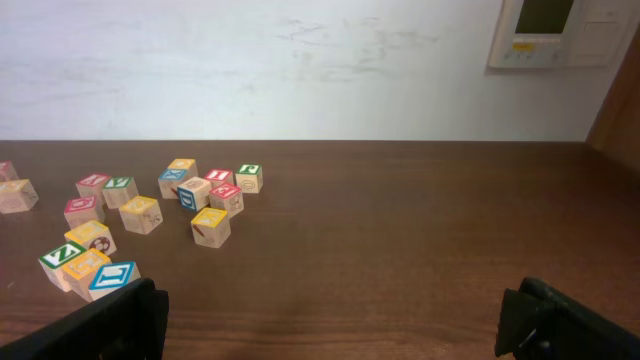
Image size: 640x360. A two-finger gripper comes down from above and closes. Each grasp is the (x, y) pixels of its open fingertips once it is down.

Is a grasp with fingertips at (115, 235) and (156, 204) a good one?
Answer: Yes

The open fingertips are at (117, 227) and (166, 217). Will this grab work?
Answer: Yes

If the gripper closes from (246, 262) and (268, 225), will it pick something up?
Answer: No

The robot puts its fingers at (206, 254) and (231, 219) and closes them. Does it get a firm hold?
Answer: Yes

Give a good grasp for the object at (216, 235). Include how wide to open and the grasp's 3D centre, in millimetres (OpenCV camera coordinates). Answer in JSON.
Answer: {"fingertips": [[183, 230], [243, 237]], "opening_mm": 72, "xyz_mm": [-118, 62, 367]}

